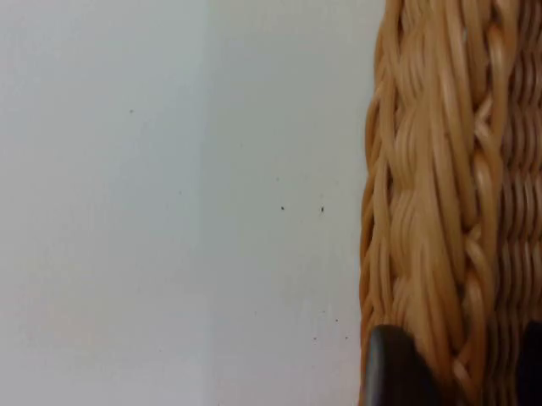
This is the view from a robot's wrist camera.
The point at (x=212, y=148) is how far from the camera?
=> 16.2 cm
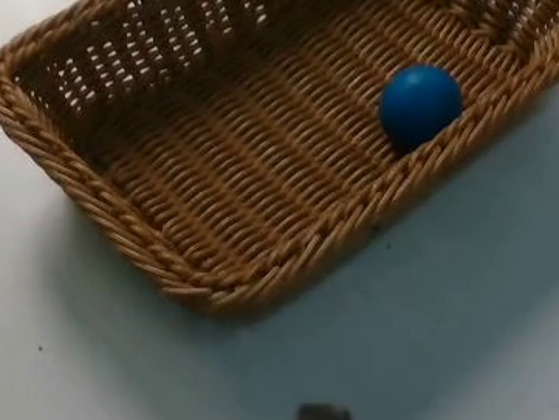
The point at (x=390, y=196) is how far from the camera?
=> 41.9 cm
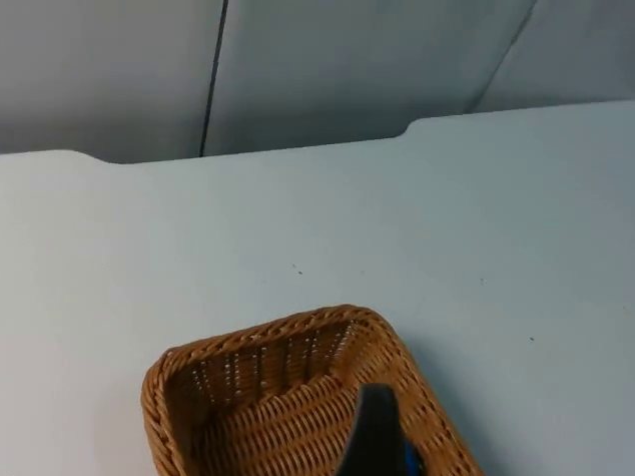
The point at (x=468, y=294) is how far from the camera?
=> 62.3 cm
